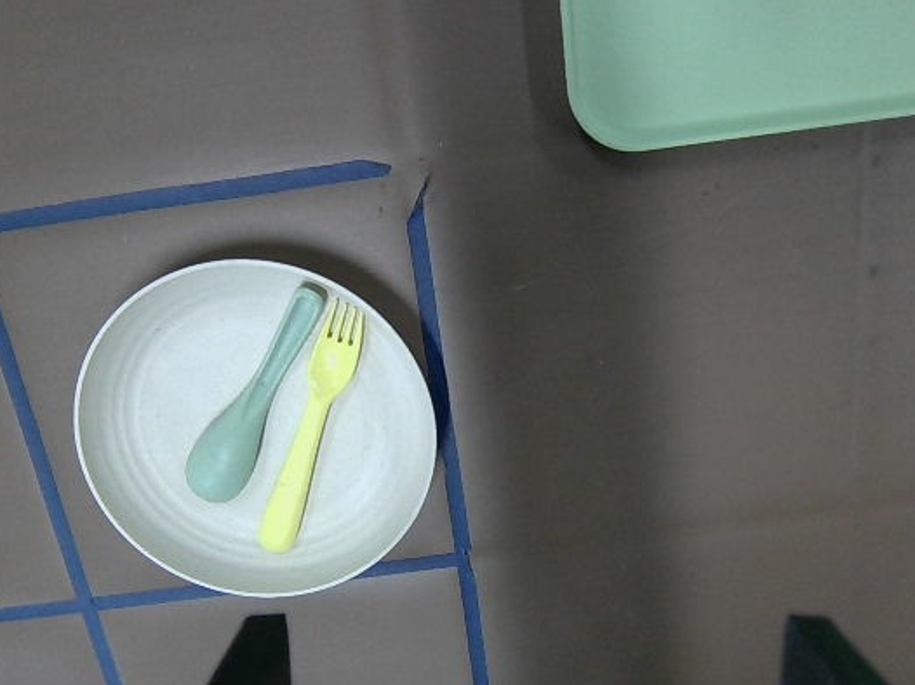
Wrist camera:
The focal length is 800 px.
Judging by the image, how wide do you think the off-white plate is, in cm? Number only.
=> 20.8
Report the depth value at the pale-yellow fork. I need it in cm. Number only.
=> 46.2
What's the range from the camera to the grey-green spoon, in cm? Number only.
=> 46.6
